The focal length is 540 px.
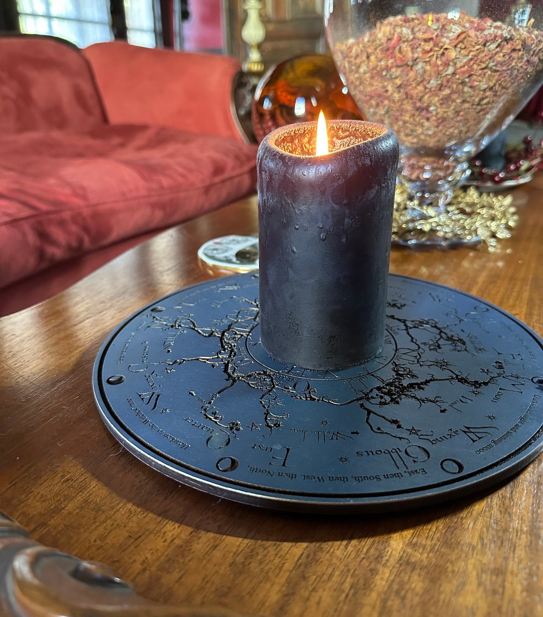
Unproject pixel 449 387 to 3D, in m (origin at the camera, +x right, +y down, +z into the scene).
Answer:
(0.13, 0.06, 0.40)

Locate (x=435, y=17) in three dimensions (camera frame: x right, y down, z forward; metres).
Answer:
(0.21, -0.38, 0.70)

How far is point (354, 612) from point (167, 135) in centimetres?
178

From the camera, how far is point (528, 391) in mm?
393

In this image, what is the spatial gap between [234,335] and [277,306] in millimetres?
80

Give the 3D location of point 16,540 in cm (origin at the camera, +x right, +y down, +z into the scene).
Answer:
(-12, 11, 25)

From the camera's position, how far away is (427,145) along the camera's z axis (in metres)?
0.78

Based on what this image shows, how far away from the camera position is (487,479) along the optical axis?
31 centimetres

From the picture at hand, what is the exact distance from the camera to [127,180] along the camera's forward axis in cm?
133

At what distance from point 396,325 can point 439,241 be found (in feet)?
1.05

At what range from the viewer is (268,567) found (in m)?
0.28

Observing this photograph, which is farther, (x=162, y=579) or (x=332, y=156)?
(x=332, y=156)

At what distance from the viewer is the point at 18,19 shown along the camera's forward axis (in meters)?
2.95

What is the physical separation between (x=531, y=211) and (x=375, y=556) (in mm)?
817

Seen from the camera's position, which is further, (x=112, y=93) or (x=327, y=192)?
(x=112, y=93)

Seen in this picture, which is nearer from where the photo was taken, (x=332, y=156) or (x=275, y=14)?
(x=332, y=156)

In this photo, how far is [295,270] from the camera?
40 centimetres

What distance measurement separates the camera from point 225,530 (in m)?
0.31

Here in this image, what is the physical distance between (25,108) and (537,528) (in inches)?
78.4

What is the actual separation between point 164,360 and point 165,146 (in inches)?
54.7

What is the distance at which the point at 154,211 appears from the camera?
1.36 m

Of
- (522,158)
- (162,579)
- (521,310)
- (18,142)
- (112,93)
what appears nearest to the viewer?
(162,579)

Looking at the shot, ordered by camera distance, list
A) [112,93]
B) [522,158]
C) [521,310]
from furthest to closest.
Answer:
1. [112,93]
2. [522,158]
3. [521,310]
